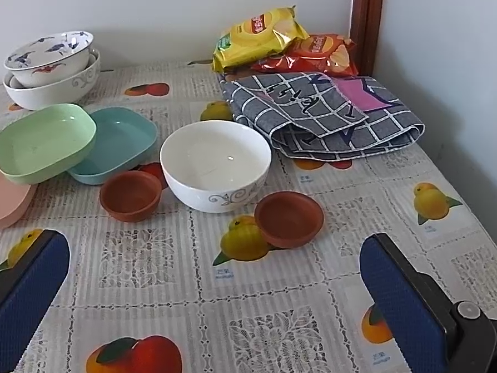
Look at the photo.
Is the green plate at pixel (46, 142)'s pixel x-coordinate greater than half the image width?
no

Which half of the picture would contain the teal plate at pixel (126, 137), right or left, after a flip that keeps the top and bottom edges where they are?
right

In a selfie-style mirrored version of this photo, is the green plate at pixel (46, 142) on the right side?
yes

